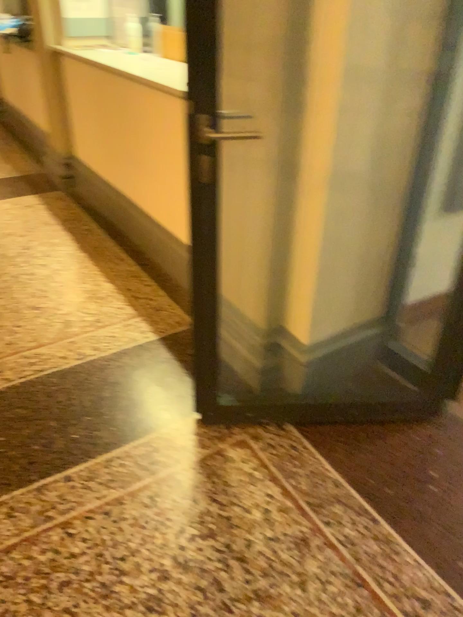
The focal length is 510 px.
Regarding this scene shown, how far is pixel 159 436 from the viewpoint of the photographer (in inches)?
71.3

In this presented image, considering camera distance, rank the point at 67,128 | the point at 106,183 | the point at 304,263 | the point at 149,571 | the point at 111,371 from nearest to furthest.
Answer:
the point at 149,571 → the point at 304,263 → the point at 111,371 → the point at 106,183 → the point at 67,128

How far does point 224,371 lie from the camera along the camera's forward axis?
1979mm

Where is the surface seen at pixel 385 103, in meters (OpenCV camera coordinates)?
(0.48, -0.62, 1.59)

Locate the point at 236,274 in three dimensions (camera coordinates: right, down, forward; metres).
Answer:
(0.02, -0.11, 2.06)

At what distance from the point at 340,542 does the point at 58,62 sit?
3654mm

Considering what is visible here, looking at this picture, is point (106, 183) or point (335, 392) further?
point (106, 183)

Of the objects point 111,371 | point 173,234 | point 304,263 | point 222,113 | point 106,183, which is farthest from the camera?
point 106,183

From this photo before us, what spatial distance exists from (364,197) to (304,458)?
91cm

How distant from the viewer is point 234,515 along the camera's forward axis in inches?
60.9

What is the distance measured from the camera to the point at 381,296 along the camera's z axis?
2059 mm

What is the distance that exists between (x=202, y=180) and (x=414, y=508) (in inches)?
46.7

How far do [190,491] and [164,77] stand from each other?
6.48 feet

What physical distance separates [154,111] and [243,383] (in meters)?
1.51

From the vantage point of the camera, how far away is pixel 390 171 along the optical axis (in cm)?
175

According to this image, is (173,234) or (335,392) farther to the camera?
(173,234)

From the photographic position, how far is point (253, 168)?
1.79 m

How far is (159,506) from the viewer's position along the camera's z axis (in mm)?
1573

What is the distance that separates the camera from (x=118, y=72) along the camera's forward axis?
2824 mm

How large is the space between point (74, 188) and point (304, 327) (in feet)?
8.85

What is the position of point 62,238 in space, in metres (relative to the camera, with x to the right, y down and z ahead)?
(-1.06, -0.40, 3.22)

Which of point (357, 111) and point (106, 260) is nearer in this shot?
point (357, 111)

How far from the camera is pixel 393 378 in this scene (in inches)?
79.6
